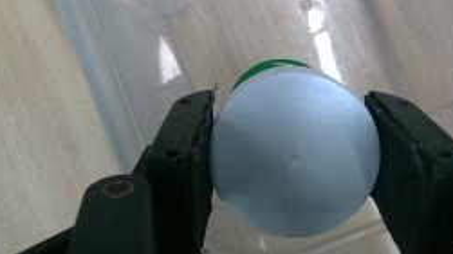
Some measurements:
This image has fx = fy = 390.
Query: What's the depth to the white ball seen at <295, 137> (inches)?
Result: 3.4 inches.
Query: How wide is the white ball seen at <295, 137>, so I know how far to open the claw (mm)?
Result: 38 millimetres.
